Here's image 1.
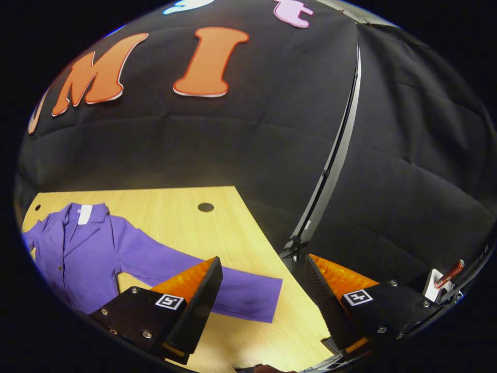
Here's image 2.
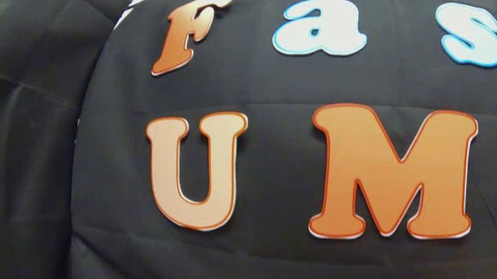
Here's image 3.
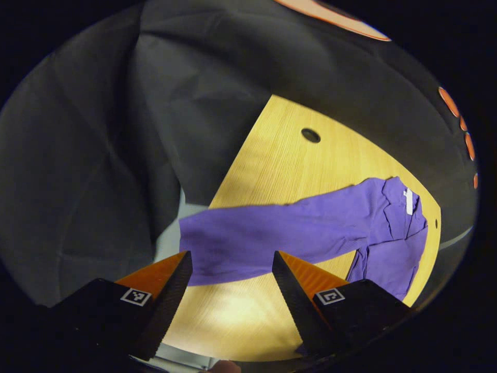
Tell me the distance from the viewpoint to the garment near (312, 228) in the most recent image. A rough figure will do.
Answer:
262 mm
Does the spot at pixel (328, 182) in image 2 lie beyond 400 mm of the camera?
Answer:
Yes
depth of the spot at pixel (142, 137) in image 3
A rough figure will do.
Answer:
492 mm
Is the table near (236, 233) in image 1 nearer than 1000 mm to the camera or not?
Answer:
Yes
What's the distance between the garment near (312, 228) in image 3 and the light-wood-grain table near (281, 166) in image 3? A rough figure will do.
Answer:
141 mm
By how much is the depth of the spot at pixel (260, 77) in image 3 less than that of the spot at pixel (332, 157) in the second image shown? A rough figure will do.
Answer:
146 mm
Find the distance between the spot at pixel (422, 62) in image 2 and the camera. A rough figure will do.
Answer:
503 mm
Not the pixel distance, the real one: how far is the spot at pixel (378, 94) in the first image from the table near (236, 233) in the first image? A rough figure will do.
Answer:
734 mm
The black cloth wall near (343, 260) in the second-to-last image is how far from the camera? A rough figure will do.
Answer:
520 mm
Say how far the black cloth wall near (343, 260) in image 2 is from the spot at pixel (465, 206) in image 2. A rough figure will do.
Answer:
319 mm
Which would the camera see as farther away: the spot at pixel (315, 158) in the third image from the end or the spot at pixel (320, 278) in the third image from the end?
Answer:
The spot at pixel (315, 158) in the third image from the end
